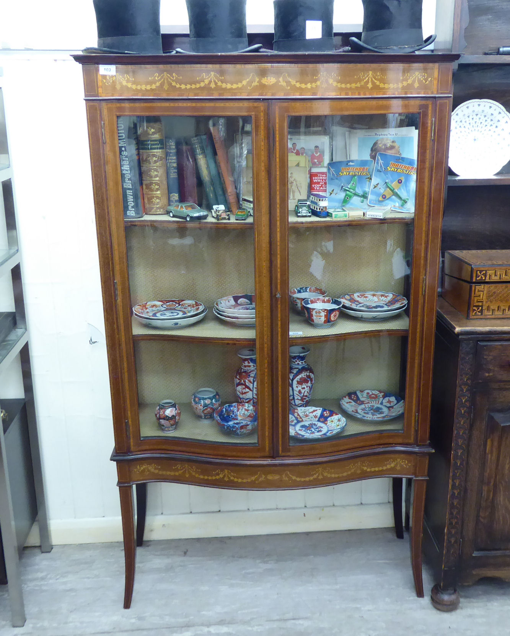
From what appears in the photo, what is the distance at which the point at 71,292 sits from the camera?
78.5 inches

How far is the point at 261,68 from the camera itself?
4.77 ft

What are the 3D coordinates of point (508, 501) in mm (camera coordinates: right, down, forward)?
(775, 562, 1800)

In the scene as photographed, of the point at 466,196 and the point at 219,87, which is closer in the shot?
the point at 219,87

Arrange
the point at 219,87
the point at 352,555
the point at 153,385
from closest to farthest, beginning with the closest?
the point at 219,87, the point at 153,385, the point at 352,555

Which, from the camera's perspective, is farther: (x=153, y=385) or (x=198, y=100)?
(x=153, y=385)

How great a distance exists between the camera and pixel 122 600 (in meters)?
1.92

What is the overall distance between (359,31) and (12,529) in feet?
6.10

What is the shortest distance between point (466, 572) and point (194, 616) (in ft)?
2.83

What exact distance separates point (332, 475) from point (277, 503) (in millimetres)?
581

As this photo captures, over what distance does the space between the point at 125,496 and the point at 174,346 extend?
0.48 metres

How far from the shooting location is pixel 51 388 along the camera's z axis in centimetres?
207

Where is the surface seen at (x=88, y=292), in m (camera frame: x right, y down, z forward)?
(-0.57, -0.08, 2.00)

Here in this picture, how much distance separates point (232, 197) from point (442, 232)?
809 millimetres

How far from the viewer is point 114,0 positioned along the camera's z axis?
1491 millimetres

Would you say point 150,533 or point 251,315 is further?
point 150,533

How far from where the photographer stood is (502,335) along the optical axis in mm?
1642

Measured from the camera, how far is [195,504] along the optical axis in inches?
87.7

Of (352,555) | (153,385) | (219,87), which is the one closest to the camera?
(219,87)

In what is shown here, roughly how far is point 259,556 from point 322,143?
144 centimetres

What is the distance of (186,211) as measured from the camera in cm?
163

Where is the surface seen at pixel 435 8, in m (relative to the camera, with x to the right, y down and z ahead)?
(0.58, -0.99, 1.88)

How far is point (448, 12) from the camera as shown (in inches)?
68.7
